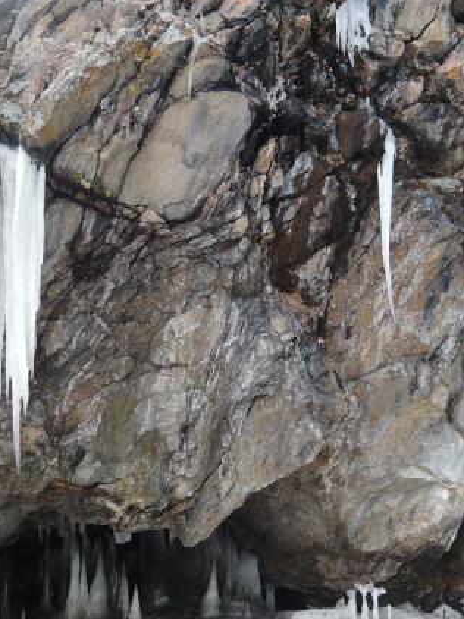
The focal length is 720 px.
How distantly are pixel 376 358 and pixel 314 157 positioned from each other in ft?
11.6

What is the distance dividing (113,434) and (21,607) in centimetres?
704

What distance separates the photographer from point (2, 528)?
12.4m

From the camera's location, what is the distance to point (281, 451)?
39.4ft

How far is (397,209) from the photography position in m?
12.1

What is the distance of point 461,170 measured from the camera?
11.9 m

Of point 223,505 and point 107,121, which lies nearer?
point 107,121

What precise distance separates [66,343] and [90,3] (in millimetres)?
5002

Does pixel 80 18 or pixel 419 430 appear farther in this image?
pixel 419 430

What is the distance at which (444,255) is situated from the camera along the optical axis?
12.3m

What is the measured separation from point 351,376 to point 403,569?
13.5ft

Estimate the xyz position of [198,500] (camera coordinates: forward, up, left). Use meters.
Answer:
(11.69, -3.18, 0.55)

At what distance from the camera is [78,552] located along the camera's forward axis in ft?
49.0

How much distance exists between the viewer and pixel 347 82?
37.3 ft

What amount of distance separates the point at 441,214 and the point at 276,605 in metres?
9.40

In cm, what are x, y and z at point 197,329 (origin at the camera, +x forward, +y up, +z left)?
(1100, -31, 54)

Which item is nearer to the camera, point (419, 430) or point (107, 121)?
point (107, 121)

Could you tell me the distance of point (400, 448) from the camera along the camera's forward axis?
12656 millimetres

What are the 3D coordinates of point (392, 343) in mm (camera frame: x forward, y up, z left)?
(12371, -604, -2699)

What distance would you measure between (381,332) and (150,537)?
828 centimetres

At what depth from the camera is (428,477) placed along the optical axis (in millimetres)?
12766
